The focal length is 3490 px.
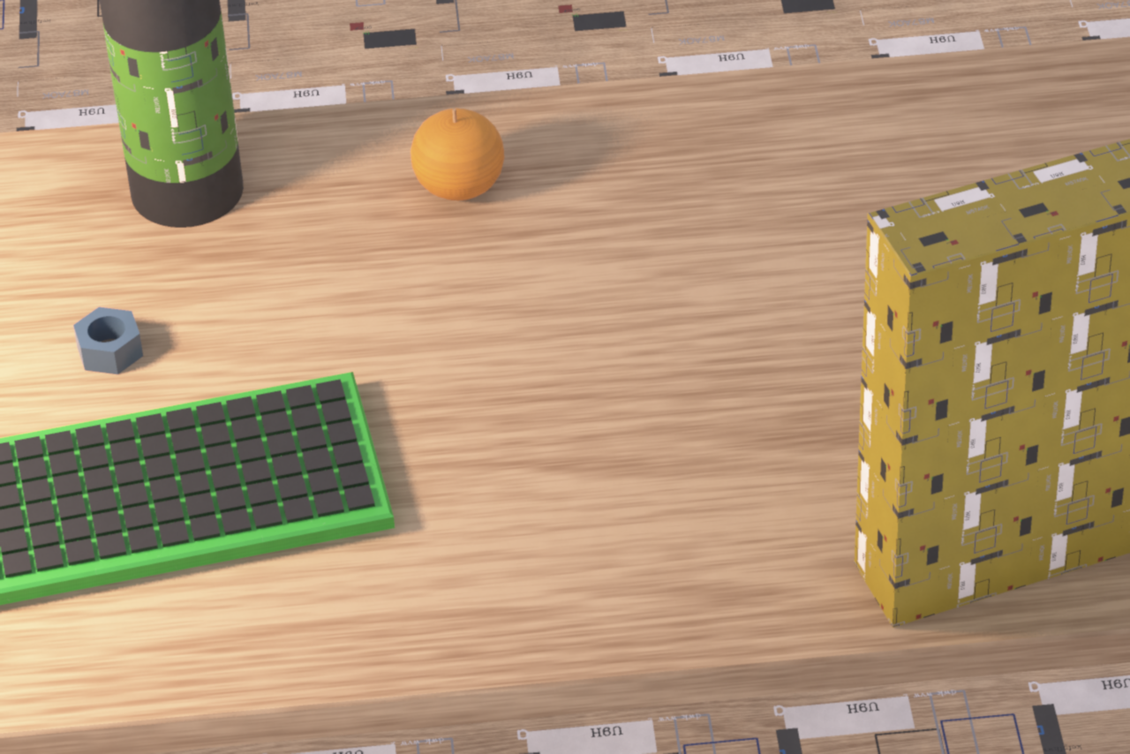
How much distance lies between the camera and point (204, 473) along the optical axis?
2.132 metres

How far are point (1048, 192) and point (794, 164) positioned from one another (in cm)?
46.6

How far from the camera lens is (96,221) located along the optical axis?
2.327 meters

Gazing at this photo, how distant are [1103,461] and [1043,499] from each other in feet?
0.136

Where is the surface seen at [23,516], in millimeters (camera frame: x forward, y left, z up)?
(2116, 329, -84)

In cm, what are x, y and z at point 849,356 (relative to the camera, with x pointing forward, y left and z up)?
(221.1, -18.1, 1.3)

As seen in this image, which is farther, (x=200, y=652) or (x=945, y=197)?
(x=200, y=652)

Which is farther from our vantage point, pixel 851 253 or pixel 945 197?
pixel 851 253

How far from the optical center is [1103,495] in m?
2.036

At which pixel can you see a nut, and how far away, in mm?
(107, 329), 2238 mm

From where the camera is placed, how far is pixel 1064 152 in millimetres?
2345

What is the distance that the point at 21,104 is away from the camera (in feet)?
11.318

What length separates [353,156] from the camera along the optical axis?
7.759 ft

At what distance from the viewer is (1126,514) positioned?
2.056 meters

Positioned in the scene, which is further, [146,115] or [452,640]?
[146,115]

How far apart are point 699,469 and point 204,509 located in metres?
0.304

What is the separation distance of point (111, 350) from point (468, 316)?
23.0 cm

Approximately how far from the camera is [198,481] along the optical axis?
2.128m
